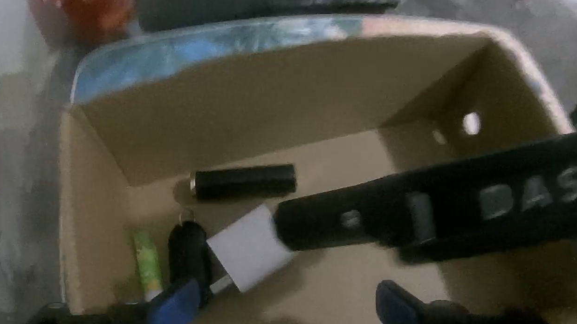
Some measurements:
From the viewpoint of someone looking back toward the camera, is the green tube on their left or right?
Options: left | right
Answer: right
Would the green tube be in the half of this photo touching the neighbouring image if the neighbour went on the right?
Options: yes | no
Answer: no
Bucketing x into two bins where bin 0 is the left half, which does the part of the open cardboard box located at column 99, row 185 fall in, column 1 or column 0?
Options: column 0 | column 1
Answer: column 0
